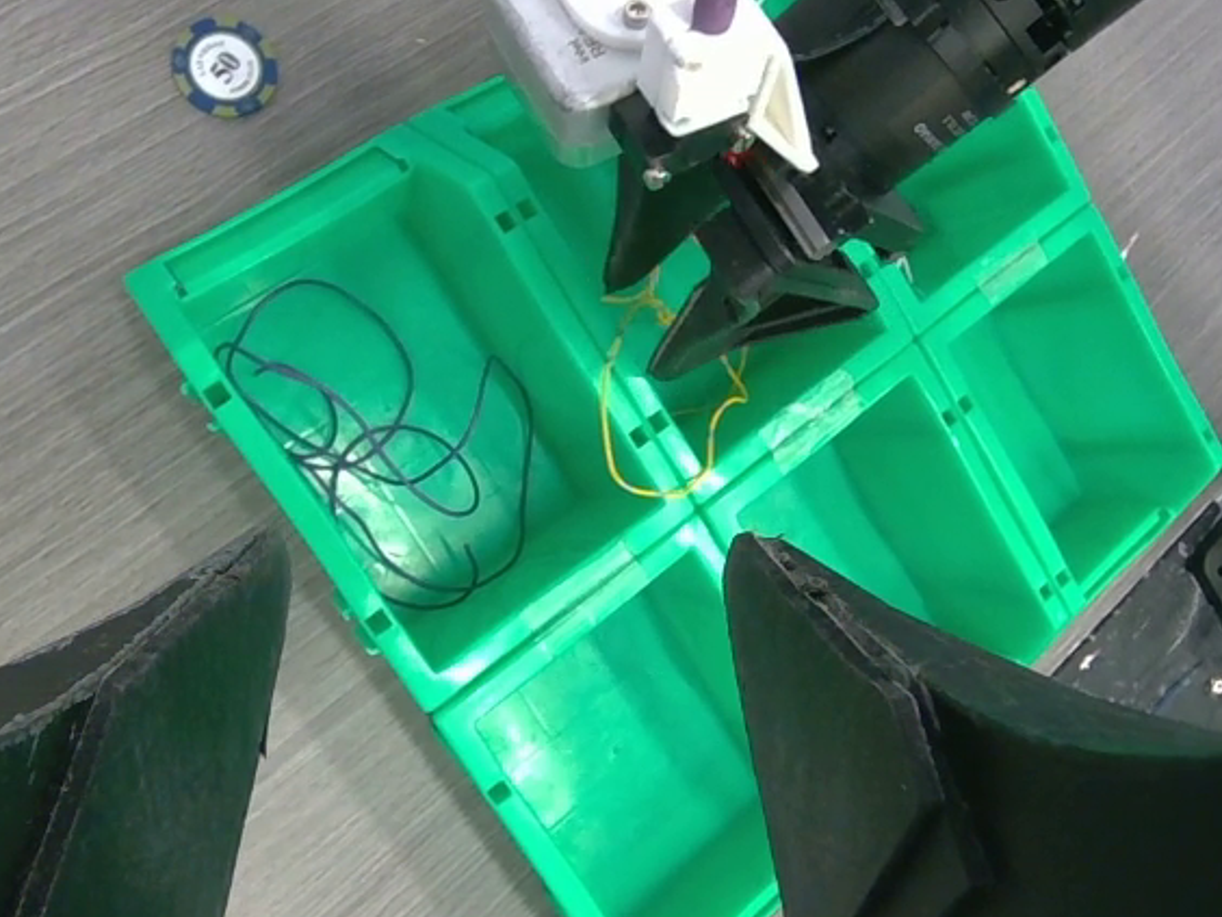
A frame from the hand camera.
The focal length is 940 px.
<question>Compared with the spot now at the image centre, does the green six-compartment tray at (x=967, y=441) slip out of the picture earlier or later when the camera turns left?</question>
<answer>Earlier.</answer>
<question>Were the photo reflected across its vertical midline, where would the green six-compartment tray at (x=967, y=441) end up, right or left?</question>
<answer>Left.</answer>
